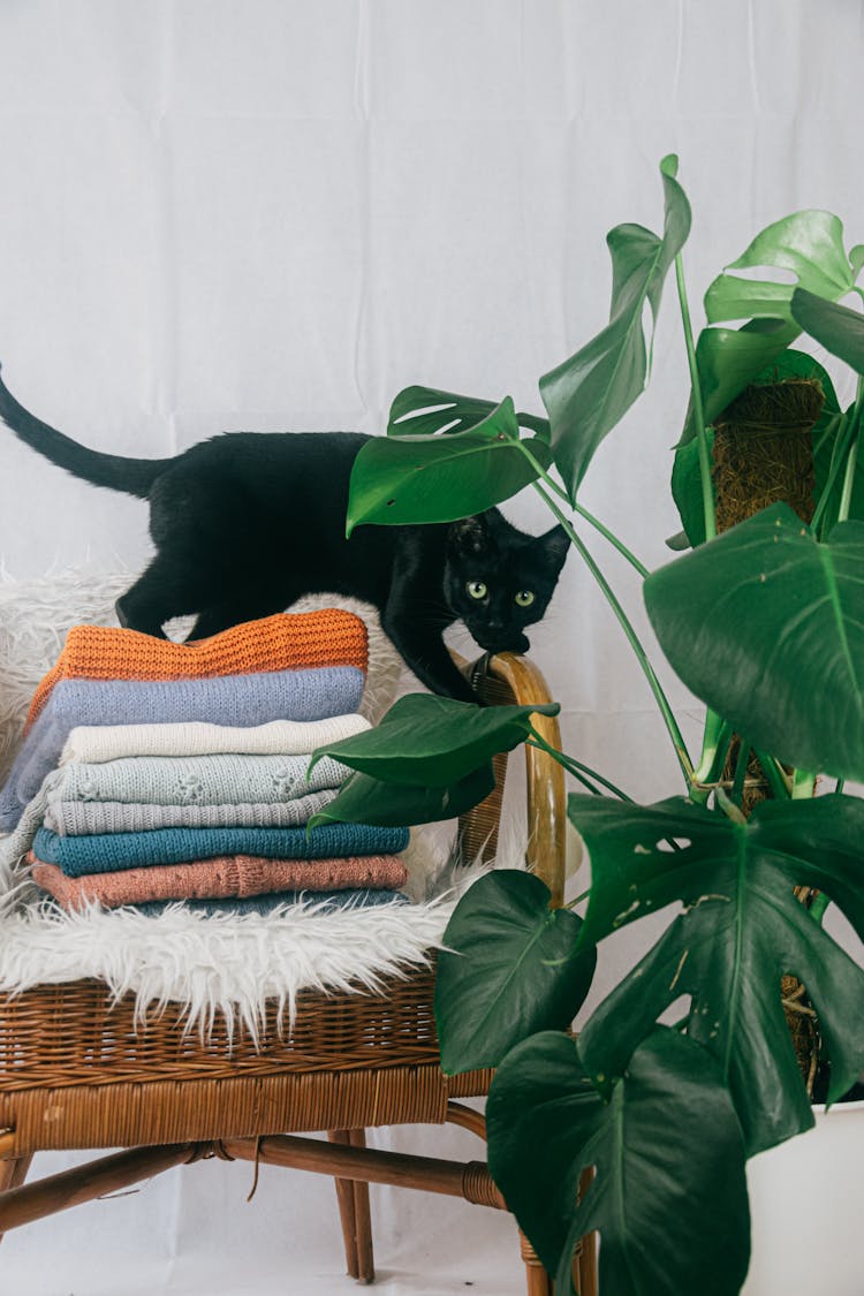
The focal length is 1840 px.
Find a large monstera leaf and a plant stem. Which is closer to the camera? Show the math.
Large monstera leaf: at (621, 340), depth ≈ 150.7 cm
Plant stem: at (633, 641), depth ≈ 169.9 cm
Depths: 150.7 < 169.9
Answer: large monstera leaf
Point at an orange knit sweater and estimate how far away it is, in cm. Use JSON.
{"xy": [212, 652], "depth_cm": 185.8}
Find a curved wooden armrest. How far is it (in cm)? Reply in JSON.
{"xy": [538, 773], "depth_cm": 176.0}
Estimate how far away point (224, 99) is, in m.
2.348
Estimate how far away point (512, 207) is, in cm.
240.6
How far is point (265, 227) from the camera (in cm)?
235.9
